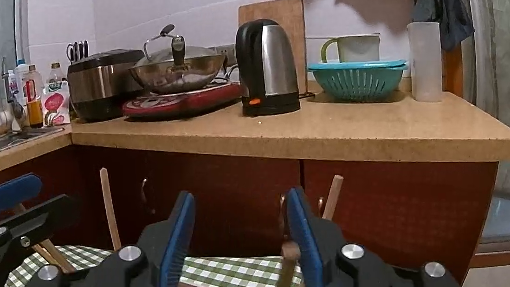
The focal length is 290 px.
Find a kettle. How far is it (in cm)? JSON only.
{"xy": [264, 56], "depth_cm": 63.9}
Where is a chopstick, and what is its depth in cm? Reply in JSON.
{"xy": [104, 173], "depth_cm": 26.0}
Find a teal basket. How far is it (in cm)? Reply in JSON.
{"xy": [352, 81], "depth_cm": 67.9}
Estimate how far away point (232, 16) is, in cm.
107.0
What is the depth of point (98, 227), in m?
0.875
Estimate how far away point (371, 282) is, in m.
0.065
